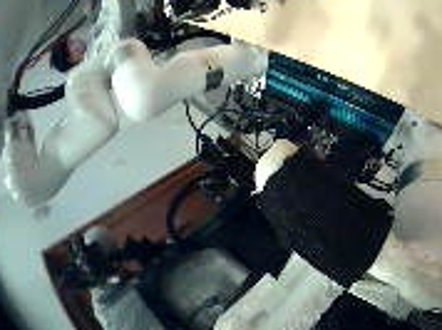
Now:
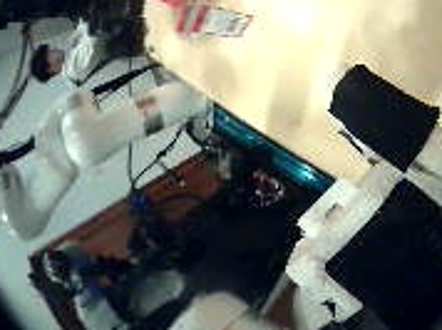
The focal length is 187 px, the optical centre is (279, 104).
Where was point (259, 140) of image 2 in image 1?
[317, 93]
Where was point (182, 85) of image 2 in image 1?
[240, 47]
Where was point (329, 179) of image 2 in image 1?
[389, 121]
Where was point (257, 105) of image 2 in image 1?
[328, 47]
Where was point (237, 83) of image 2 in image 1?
[307, 29]
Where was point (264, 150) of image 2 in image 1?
[322, 103]
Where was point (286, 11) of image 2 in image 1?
out of view
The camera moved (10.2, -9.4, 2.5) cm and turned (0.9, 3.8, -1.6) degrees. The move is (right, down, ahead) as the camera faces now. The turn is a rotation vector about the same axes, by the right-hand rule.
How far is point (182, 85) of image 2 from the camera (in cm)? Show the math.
In image 1: (240, 47)
Lens distortion: too large to triangulate
Depth by eye ≈ 41.1 cm
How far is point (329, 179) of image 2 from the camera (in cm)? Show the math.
In image 1: (389, 121)
Lens distortion: too large to triangulate
Depth by eye ≈ 32.3 cm
